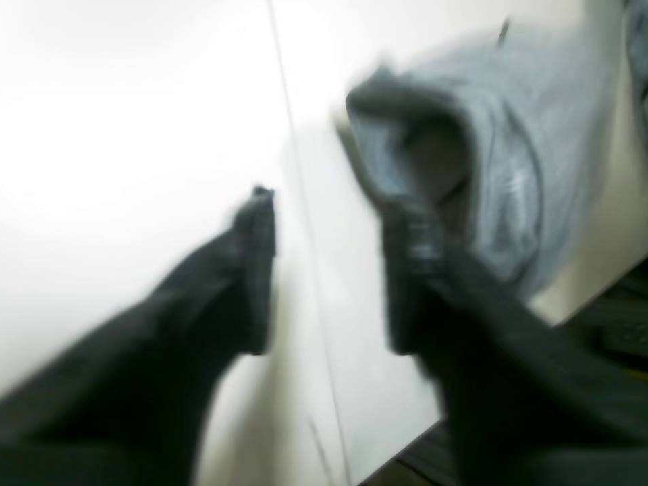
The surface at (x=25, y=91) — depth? 129 millimetres
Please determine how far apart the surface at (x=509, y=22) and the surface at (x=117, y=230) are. 353 millimetres
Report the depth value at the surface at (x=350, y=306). 209 millimetres
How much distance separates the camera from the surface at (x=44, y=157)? 132 millimetres
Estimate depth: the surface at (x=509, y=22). 318 millimetres
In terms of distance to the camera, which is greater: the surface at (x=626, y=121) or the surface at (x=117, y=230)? the surface at (x=626, y=121)
